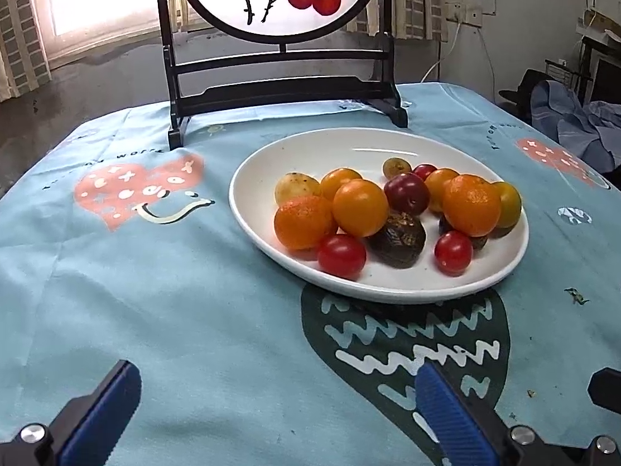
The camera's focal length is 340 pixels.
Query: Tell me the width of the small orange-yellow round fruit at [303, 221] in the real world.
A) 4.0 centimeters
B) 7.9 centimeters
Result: A
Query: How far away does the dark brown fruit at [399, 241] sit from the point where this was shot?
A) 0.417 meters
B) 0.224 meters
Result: B
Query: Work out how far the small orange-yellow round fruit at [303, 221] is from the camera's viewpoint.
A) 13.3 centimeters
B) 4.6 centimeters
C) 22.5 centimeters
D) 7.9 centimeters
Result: C
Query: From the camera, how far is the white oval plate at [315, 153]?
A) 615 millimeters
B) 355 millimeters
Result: B
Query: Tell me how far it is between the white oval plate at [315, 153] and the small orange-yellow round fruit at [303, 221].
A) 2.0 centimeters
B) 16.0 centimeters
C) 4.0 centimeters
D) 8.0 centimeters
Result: B
